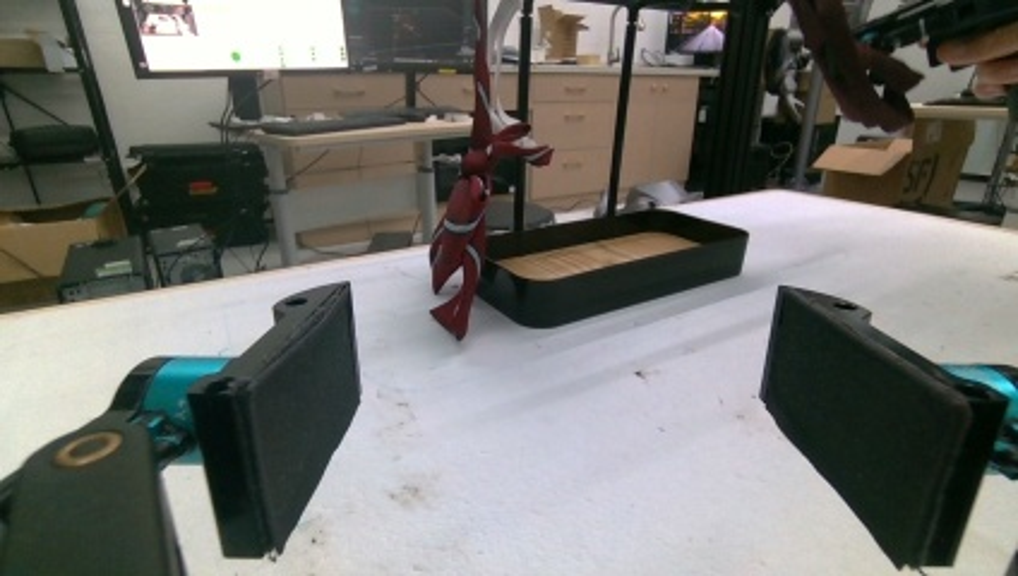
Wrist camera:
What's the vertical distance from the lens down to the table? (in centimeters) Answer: 13.5 cm
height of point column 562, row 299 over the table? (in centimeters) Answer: 1.8 cm
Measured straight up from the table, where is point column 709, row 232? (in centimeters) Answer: 2.3 cm
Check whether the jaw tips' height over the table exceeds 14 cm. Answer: no
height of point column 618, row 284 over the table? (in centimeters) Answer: 1.9 cm
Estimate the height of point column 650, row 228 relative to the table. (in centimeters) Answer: 1.7 cm
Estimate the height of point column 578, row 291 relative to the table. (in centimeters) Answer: 2.0 cm
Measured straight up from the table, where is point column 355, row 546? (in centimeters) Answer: 0.0 cm
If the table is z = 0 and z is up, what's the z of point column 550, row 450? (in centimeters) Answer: 0.0 cm
